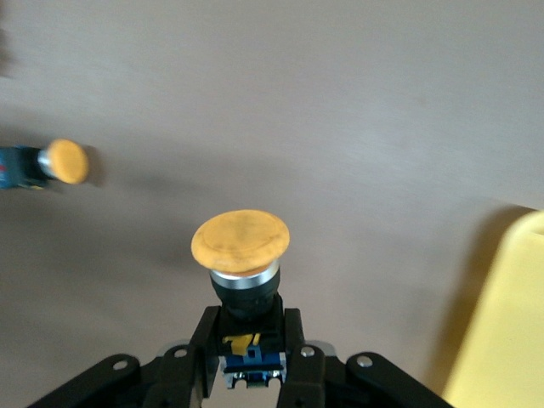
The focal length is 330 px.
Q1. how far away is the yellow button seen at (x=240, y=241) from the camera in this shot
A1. 0.125 m

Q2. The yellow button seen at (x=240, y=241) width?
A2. 0.037 m

